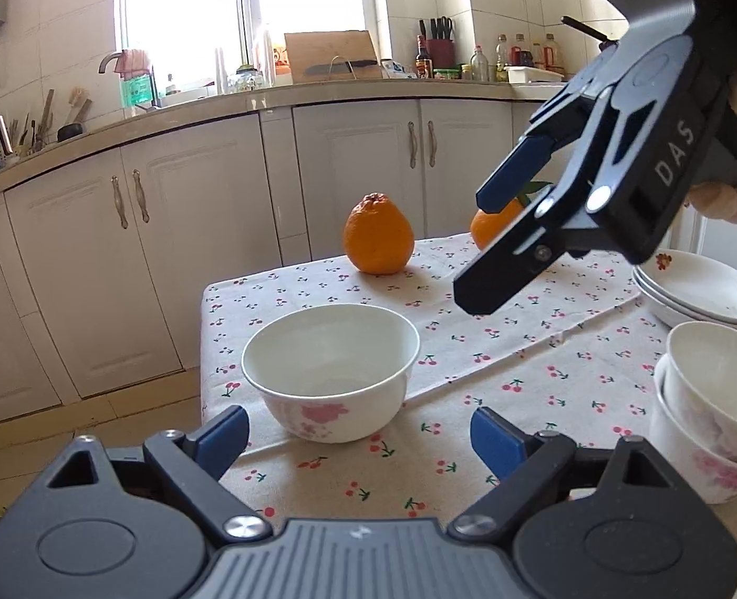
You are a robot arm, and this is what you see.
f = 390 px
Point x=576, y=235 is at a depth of 3.7 inches.
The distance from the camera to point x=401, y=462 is 8.5 inches.
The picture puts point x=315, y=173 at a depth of 41.1 inches.
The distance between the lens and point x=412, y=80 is 39.1 inches.
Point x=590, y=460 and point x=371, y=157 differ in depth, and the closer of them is point x=590, y=460.
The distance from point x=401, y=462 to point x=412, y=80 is 42.0 inches.
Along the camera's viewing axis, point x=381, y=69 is 54.3 inches out.
